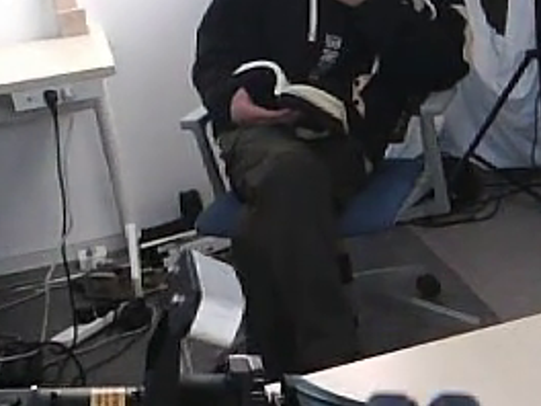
The spot at pixel (x=154, y=154) lies at a distance from the seated person at (x=326, y=70) of about 1.19 m.
The distance separating the spot at pixel (x=19, y=314) and the spot at pixel (x=48, y=175) is roughly 0.42 m.
Taking depth into account, the spot at pixel (x=496, y=15) and the spot at pixel (x=126, y=177) are 1.30 m apart.
